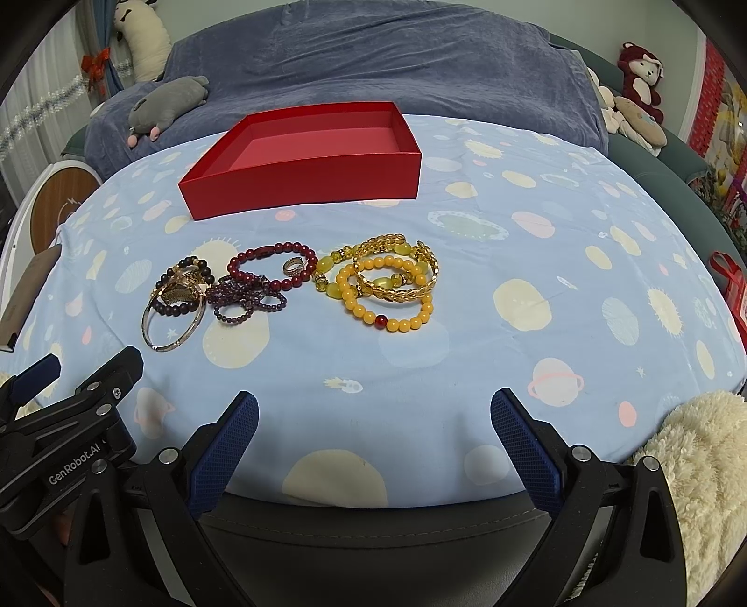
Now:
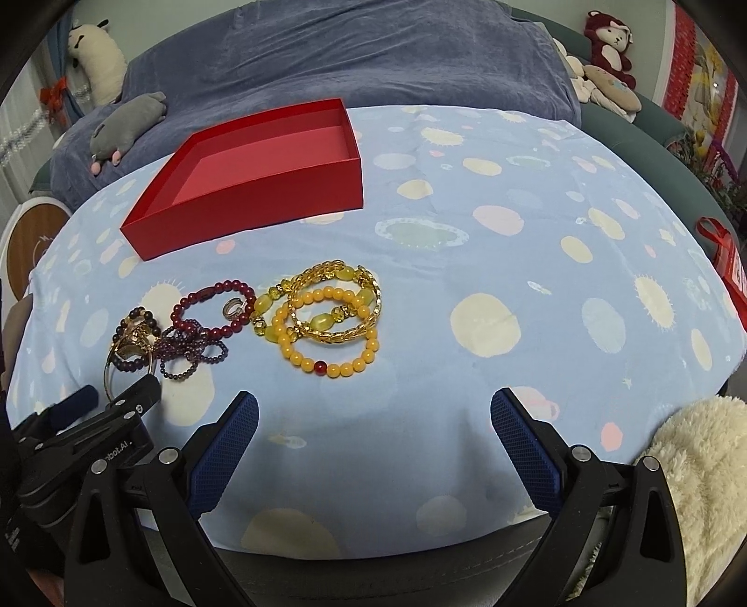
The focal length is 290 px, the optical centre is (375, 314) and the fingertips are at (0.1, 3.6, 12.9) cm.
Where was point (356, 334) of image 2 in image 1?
[416, 295]
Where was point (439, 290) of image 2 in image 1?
[484, 272]
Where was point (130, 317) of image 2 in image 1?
[179, 266]
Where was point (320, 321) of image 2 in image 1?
[381, 282]
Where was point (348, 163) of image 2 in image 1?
[409, 156]
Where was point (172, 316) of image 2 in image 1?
[228, 267]
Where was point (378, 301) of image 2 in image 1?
[436, 271]
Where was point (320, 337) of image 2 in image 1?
[383, 294]
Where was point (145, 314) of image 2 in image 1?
[199, 262]
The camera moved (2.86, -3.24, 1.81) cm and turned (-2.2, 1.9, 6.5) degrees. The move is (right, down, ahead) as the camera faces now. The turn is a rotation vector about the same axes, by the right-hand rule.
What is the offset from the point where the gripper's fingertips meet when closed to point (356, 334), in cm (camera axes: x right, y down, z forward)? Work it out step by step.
In image 1: (416, 295)
Lens distortion: small
Without the rotation = (416, 295) rotated by (2.2, -1.9, -6.5) degrees = (403, 280)
Parallax in y = 280 - 334 = -54 px
Pixels from centre = 280 - 314 = -34 px
Depth = (focal length × move down - pixels from centre × move ahead) / parallax = (290 × (-3.24) - (-34) × 1.81) / (-54) = (-939.6 - (-61.54)) / (-54) = -878.06 / (-54) = 16.3 cm
Right of the camera = (x - centre x) × depth / focal length = (356 - 375) × 16.3 / 290 = -1.1 cm
Down from the camera = (y - centre y) × depth / focal length = (334 - 314) × 16.3 / 290 = 1.1 cm
Offset = (right, down, depth) - fingertips = (-1.1, 1.1, 16.3) - (0.1, 3.6, 12.9) = (-1.2, -2.5, 3.4) cm
Between the fingers? no
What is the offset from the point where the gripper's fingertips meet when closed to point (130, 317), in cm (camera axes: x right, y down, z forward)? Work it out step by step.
In image 1: (179, 266)
Lens distortion: too large to triangulate
Depth by eye ≈ 18.3 cm
Right of the camera ≈ -21.0 cm
Down from the camera ≈ 0.2 cm
Offset = (right, down, depth) - fingertips = (-21.0, 0.2, 18.3) - (0.1, 3.6, 12.9) = (-21.1, -3.4, 5.4) cm
Between the fingers? no
